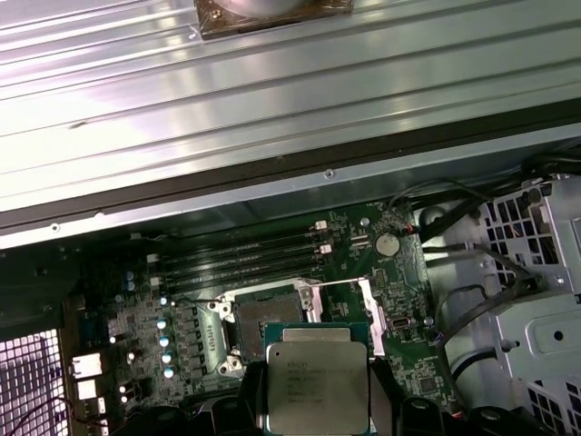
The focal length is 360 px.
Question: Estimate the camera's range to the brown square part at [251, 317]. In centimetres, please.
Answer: Somewhere near 31.0 centimetres.

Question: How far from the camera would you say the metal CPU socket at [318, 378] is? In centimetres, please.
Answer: 14.7 centimetres.

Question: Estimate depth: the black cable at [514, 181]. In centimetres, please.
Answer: Somewhere near 29.1 centimetres.

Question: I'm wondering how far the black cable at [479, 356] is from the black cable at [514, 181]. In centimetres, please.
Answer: Straight line: 15.1 centimetres.

